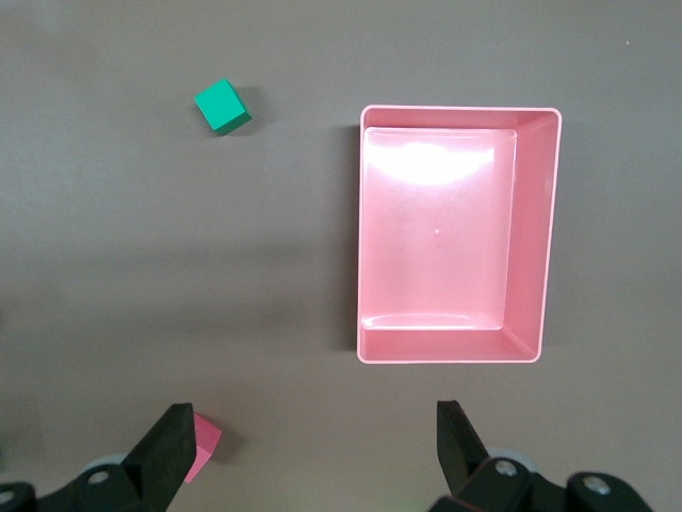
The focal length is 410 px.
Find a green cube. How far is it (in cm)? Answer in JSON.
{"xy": [221, 106], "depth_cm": 52.6}
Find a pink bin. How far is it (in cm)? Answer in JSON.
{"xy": [458, 180], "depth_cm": 59.7}
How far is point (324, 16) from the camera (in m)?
0.55
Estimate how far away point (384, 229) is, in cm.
60.8
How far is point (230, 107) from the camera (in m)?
0.53
